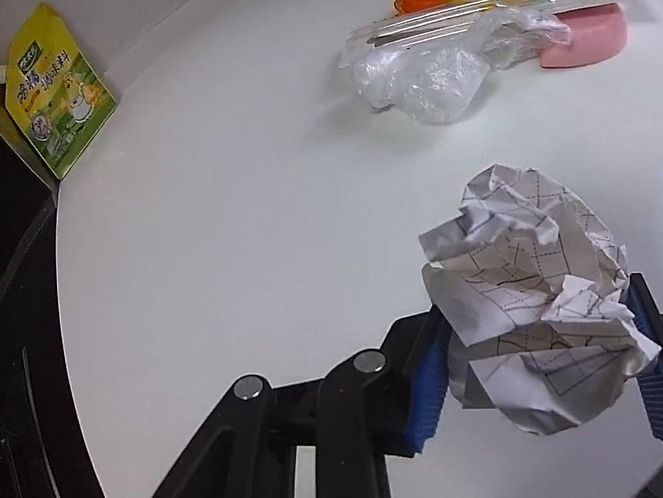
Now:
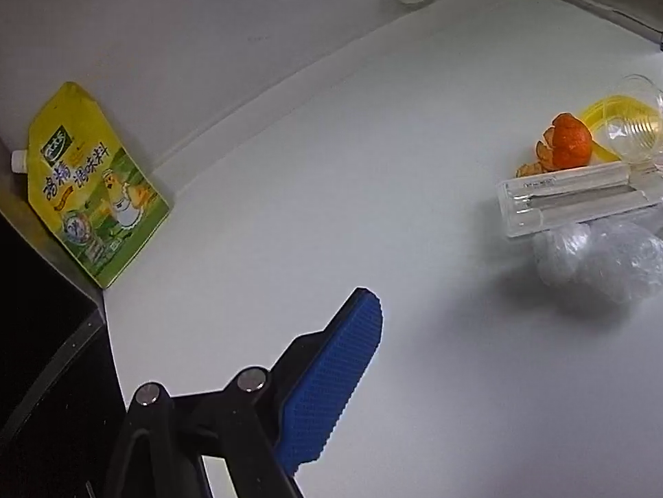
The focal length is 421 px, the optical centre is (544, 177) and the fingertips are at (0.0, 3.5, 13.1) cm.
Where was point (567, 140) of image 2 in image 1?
out of view
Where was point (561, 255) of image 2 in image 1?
[369, 72]
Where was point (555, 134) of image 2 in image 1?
out of view
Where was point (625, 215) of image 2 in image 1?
[446, 37]
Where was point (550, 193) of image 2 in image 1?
[391, 33]
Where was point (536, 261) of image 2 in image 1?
[356, 83]
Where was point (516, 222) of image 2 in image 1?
[350, 56]
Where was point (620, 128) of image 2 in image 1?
out of view
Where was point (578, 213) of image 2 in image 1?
[406, 42]
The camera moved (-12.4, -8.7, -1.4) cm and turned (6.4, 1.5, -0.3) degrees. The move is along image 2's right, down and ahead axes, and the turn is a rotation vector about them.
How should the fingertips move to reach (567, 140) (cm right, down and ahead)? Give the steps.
Same point in image 1: out of view, so can't triangulate
Estimated depth ≈ 31.5 cm
Right of the camera = (x - centre x) · depth / focal length = (567 - 544) · 31.5 / 421 = 1.7 cm
Down from the camera = (y - centre y) · depth / focal length = (140 - 177) · 31.5 / 421 = -2.8 cm
From the fingertips = (right, down, depth) - fingertips = (1.7, -2.8, 31.5) - (0.0, 3.5, 13.1) = (1.7, -6.3, 18.4) cm
If I closed now, would that point be between the fingertips? no
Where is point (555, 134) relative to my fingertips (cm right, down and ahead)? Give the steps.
Same point in image 1: out of view, so can't triangulate
Estimated depth ≈ 31.9 cm
Right of the camera = (x - centre x) · depth / focal length = (555 - 544) · 31.9 / 421 = 0.8 cm
Down from the camera = (y - centre y) · depth / focal length = (134 - 177) · 31.9 / 421 = -3.3 cm
From the fingertips = (right, down, depth) - fingertips = (0.8, -3.3, 31.9) - (0.0, 3.5, 13.1) = (0.8, -6.8, 18.8) cm
If I closed now, would that point be between the fingertips? no
